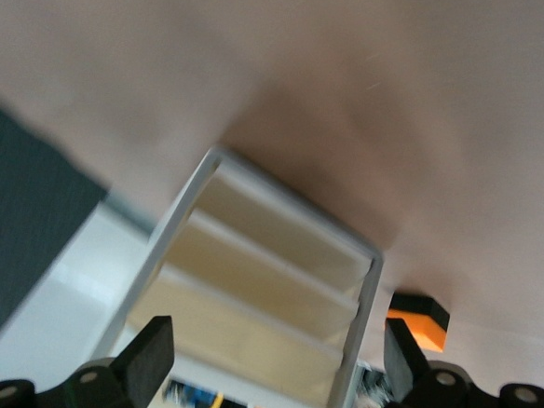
Operator: fingertips to the drawer at (285, 394), forward component along the gripper's axis only? Use a full sentence.
Robot: Measured along the approach axis, the fingertips are short of the drawer at (285, 394) by 0.23 meters.
Operator: vertical gripper-frame offset to the drawer at (285, 394)? Use a full sentence.
Robot: To line the gripper up with the drawer at (285, 394) in its own frame, it must move 0.18 meters down.
